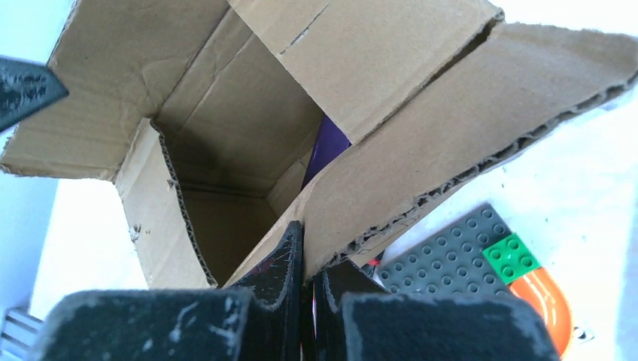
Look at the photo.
Q1. please estimate depth for point (128, 74)
Answer in metres. Round it. Digits only.
A1. 0.21

Q2. what is distance of point (231, 202) to the camera
Answer in metres. Round it. Digits only.
A2. 0.33

Q3. What's the length of the vector from point (254, 37) to point (591, 333)? Answer in metres. Round it. Digits only.
A3. 0.35

